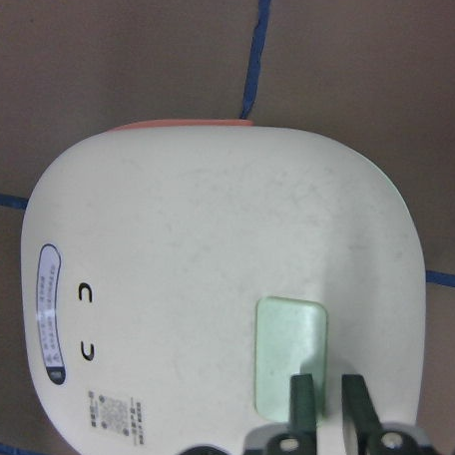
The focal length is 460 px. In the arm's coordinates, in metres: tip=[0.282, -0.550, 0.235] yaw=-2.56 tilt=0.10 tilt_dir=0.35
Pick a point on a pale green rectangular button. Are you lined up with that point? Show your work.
Pale green rectangular button: at (290, 347)
Where the gripper would land: (329, 368)
Error right in the image ≈ -0.016 m
Error up in the image ≈ 0.009 m
Image right, in the arm's axes = (cos(yaw), sin(yaw)) = (cos(-2.56), sin(-2.56)) = (-0.836, -0.549)
Image up, in the arm's axes = (-sin(yaw), cos(yaw)) = (0.549, -0.836)
Move = error right × image right + error up × image up = -0.016 × (-0.836, -0.549) + 0.009 × (0.549, -0.836) = (0.018, 0.001) m
New position = tip + move = (0.282, -0.550) + (0.018, 0.001) = (0.300, -0.549) m
Distance to move = √(0.018² + 0.001²) = 0.018 m
Lined up (within 0.02 m)? 0.018 < 0.02, so yes
